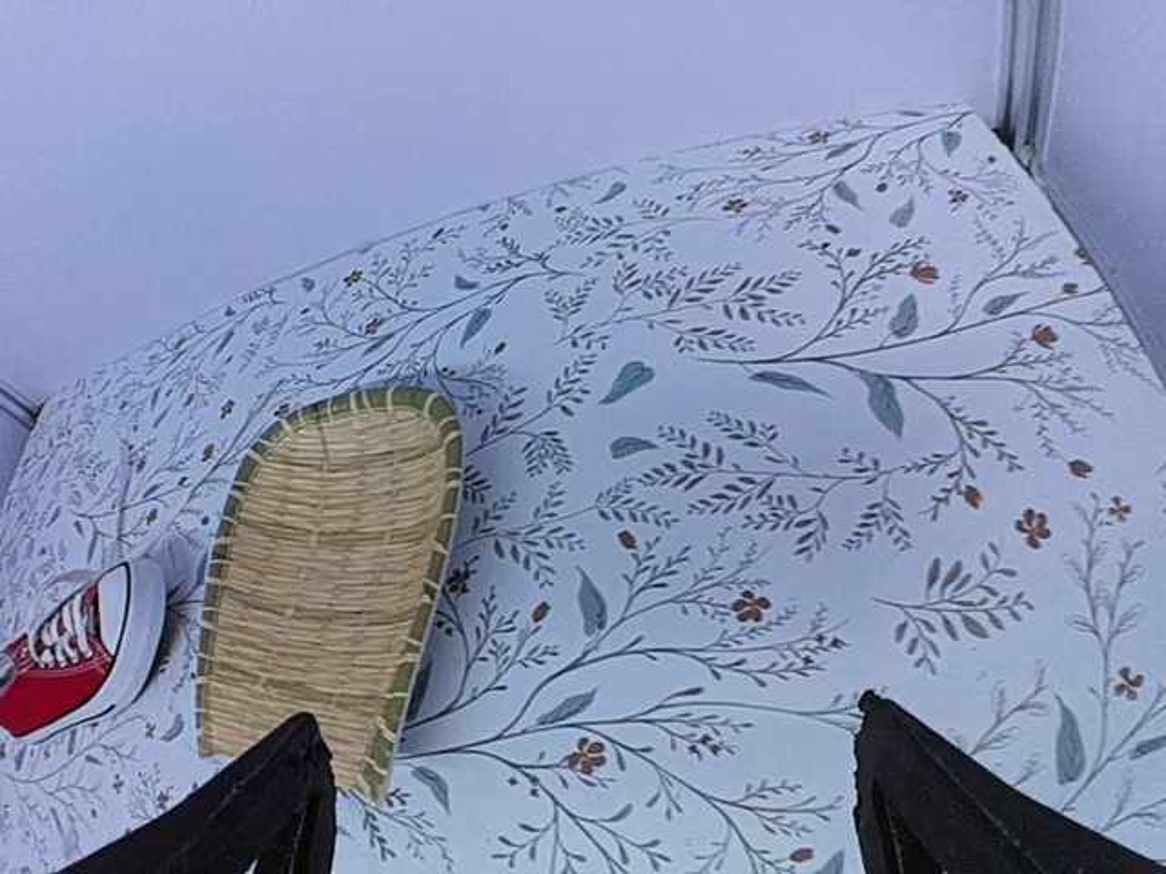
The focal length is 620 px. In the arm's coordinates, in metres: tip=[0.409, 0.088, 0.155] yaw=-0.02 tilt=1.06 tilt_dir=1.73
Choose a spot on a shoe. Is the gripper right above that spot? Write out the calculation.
Shoe: at (70, 672)
Going straight down, the gripper lands at: (715, 774)
Offset right in the picture ≈ -0.405 m
Offset up in the picture ≈ 0.031 m
Picture right, in the arm's axes = (cos(yaw), sin(yaw)) = (cos(-0.02), sin(-0.02)) = (1.000, -0.020)
Picture up, in the arm's axes = (-sin(yaw), cos(yaw)) = (0.020, 1.000)
Move = offset right × picture right + offset up × picture up = -0.405 × (1.000, -0.020) + 0.031 × (0.020, 1.000) = (-0.404, 0.039) m
Target = tip + move = (0.409, 0.088) + (-0.404, 0.039) = (0.005, 0.127) m
Distance to move = √((-0.404)² + 0.039²) = 0.406 m
Lined up (within 0.02 m)? 0.406 ≥ 0.02, so no
